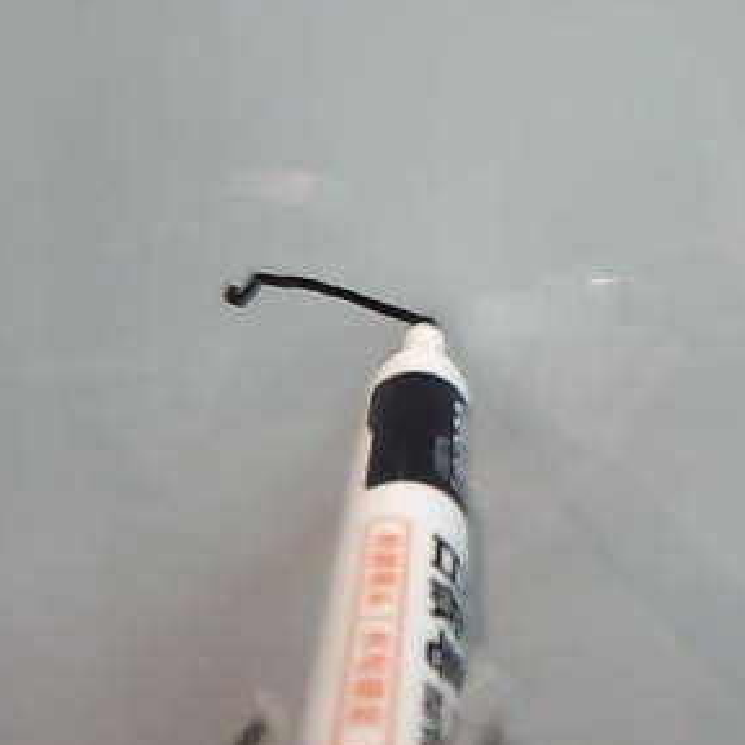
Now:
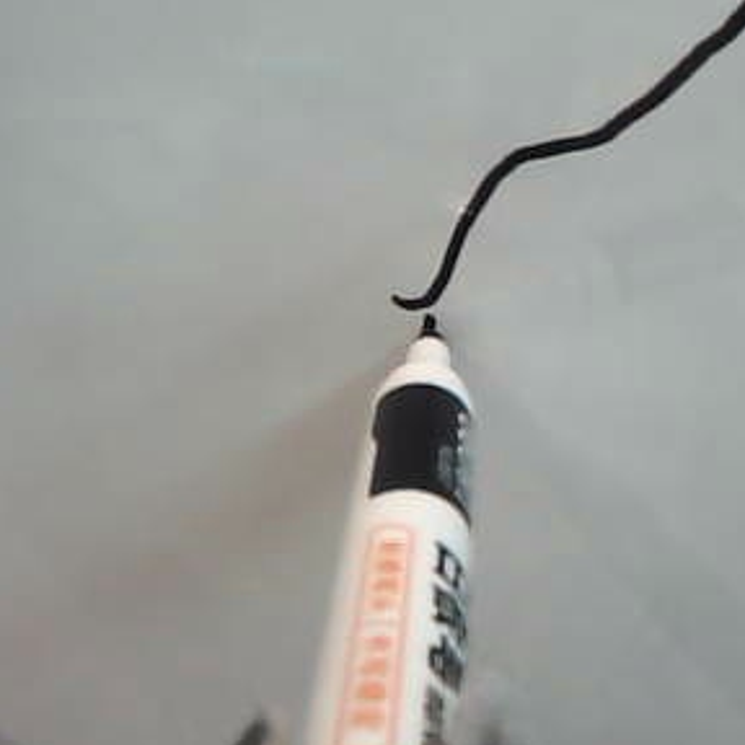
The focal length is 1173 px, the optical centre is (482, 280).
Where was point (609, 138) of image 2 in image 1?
hidden
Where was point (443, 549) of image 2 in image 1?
moved
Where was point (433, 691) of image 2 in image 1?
on the gripper
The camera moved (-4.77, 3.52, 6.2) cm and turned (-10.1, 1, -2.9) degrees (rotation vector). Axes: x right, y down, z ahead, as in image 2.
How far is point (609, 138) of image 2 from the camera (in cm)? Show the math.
In image 1: hidden, so can't triangulate
Estimated depth ≈ 16.7 cm
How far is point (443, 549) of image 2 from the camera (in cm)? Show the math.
In image 1: it moved, so can't triangulate
Estimated depth ≈ 12.4 cm
